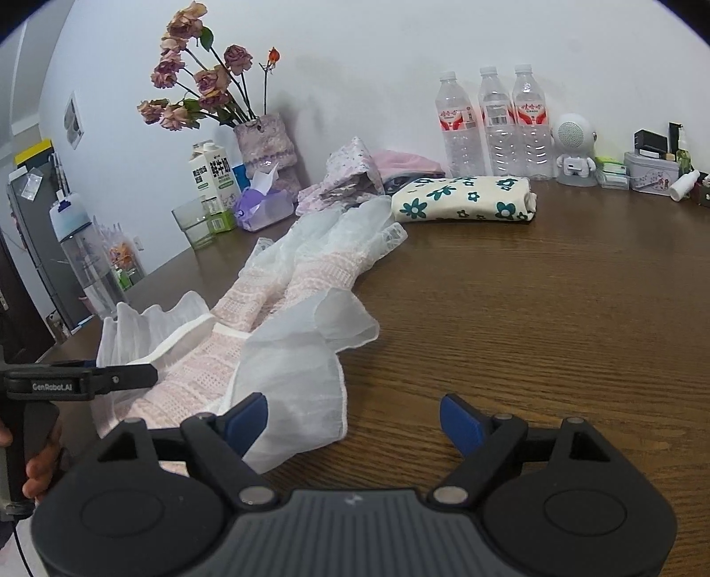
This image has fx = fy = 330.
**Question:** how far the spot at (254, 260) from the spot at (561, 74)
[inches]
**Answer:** about 24.7 inches

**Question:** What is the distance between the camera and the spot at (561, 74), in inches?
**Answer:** about 15.2 inches

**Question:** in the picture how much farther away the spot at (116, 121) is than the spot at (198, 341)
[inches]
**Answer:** about 31.2 inches

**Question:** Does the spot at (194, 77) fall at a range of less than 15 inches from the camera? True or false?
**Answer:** false

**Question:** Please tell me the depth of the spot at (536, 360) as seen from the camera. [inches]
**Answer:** about 7.1 inches

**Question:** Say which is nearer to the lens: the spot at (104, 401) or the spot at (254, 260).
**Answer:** the spot at (104, 401)

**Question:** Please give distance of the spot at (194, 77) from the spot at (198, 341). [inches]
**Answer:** about 25.4 inches

